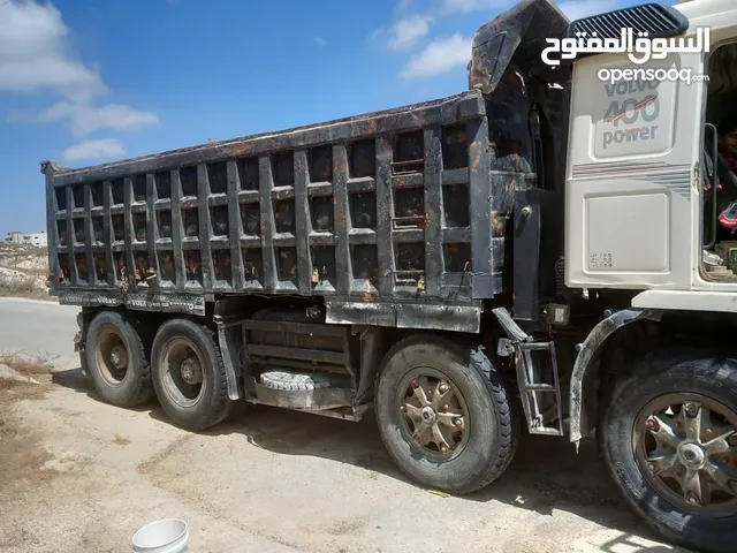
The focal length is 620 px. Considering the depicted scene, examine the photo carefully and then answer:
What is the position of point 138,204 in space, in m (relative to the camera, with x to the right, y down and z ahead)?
(-2.45, -0.77, 6.59)

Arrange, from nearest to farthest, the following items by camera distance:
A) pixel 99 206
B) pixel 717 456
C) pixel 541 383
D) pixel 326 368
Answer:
pixel 717 456 < pixel 541 383 < pixel 326 368 < pixel 99 206

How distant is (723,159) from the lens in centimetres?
359

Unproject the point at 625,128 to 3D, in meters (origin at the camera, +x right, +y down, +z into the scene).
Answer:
(1.49, -0.86, 3.58)

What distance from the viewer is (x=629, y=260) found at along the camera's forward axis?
3555 millimetres

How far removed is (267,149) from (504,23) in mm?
2230

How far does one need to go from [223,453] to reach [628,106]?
14.1 ft

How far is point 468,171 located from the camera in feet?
13.4

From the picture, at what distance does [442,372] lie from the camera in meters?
4.38

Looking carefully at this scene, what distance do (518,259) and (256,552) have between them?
248cm

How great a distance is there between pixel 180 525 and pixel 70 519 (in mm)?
1590

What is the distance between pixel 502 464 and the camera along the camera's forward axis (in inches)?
165

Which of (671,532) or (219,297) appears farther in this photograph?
(219,297)

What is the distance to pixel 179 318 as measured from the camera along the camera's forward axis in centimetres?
632

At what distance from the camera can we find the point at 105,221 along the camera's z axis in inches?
275

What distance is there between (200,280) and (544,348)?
3491 mm

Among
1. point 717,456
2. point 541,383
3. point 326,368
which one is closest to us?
point 717,456

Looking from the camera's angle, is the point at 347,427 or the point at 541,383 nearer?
the point at 541,383

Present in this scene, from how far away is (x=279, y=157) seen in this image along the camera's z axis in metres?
5.29

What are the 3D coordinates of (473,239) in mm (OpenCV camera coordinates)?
(698, -248, 4090)

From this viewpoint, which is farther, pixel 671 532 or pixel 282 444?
pixel 282 444

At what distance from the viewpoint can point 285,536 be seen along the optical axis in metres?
3.92

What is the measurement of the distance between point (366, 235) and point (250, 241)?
4.39 ft
